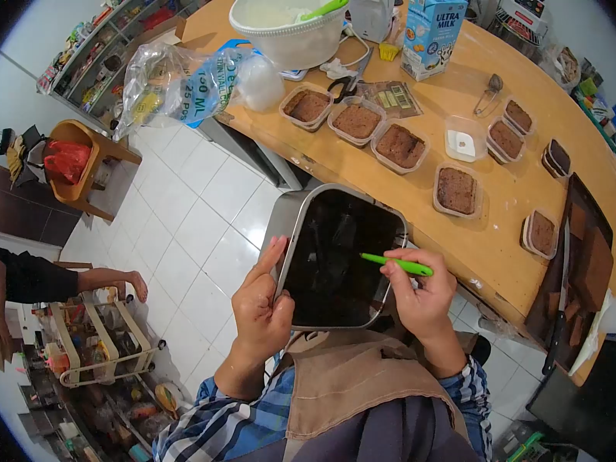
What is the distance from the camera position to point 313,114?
34.8 cm

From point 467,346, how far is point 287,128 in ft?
2.220

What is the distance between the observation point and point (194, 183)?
1.315 m

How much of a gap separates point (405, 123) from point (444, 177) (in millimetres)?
108

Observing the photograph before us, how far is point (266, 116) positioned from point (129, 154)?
1.762 meters

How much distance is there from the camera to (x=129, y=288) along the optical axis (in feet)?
4.051

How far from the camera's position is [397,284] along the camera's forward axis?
0.228 metres

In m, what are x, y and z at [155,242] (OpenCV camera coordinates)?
(-0.975, 0.071, 1.284)

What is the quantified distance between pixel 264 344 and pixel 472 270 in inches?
12.37

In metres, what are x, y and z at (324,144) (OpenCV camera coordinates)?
(0.028, -0.143, 0.376)

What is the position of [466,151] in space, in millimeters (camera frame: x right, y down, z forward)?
(273, -139, 325)

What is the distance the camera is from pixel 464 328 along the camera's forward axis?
34.64 inches

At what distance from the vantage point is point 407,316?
0.223 m

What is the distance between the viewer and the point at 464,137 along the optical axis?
0.327 metres

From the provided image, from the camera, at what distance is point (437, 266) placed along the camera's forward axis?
19.8cm

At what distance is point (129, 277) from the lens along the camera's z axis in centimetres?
124.6

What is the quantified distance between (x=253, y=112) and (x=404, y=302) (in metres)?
0.415
